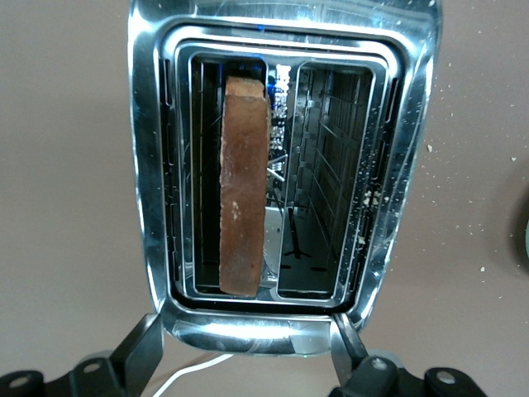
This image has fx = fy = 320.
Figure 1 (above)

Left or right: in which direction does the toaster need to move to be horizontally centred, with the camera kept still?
left

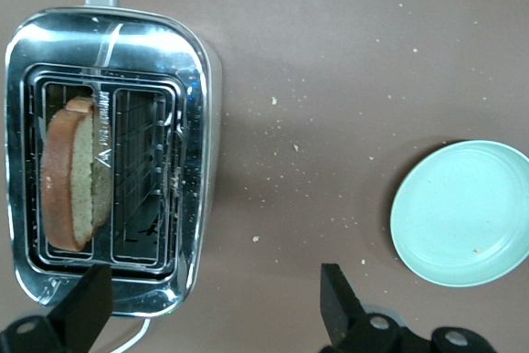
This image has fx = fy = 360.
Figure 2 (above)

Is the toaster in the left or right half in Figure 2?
left

